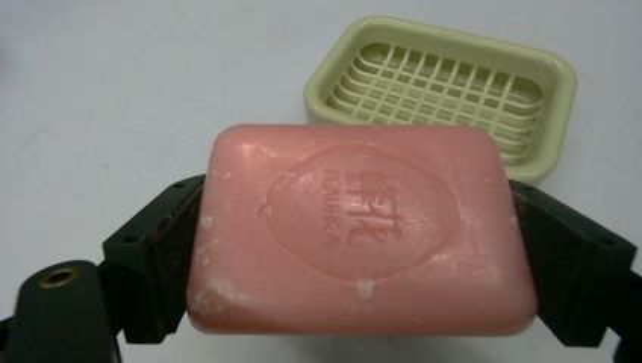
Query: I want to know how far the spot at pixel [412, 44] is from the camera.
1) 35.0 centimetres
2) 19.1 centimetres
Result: 2)
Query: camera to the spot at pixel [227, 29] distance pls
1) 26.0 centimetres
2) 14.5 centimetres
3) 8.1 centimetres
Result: 1)
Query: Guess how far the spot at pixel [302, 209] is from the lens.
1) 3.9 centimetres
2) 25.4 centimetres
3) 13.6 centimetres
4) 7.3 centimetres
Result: 4)
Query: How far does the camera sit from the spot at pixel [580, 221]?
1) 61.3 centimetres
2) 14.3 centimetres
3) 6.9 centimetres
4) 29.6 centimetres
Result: 3)
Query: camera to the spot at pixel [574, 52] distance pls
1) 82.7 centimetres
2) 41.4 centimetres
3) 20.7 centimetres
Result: 3)
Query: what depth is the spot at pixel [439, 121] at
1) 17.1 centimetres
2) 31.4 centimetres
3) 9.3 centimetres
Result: 1)
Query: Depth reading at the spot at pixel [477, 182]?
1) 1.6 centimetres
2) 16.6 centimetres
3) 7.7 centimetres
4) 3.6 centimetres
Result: 3)
